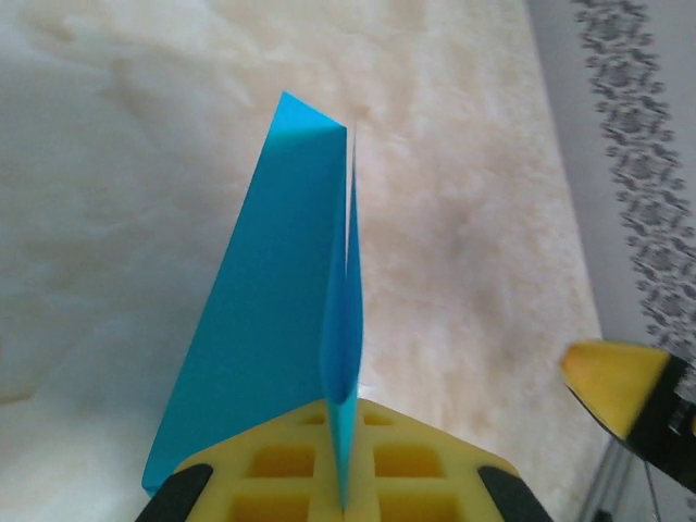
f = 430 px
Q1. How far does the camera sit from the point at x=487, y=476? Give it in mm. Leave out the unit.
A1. 62

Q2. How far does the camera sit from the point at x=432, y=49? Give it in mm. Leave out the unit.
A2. 319

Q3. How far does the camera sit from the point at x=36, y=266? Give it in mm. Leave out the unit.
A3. 121

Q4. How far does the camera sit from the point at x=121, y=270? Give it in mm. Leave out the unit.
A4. 138

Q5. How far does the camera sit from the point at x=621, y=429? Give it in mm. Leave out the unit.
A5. 246

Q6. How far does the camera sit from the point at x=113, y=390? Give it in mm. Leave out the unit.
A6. 131

